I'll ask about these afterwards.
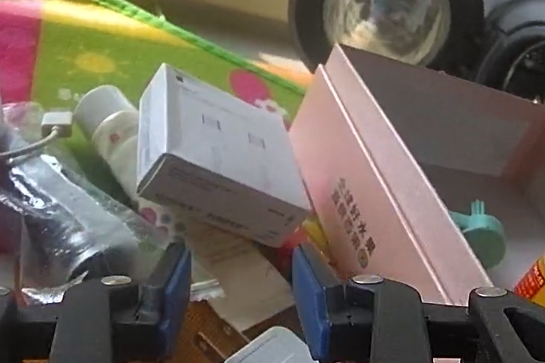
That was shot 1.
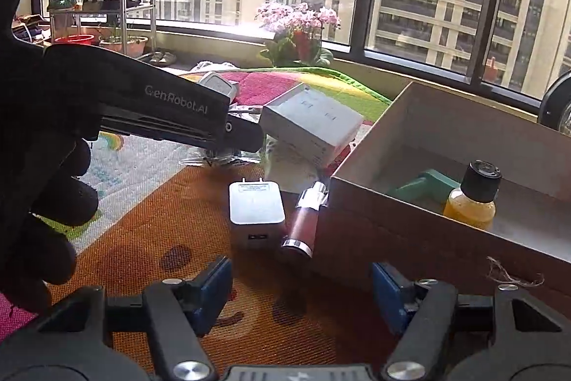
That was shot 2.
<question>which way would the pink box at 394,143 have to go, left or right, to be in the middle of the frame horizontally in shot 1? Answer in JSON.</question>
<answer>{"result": "left"}</answer>
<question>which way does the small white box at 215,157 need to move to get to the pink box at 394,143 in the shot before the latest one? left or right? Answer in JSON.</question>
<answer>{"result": "right"}</answer>
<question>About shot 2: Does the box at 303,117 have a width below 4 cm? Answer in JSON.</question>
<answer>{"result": false}</answer>
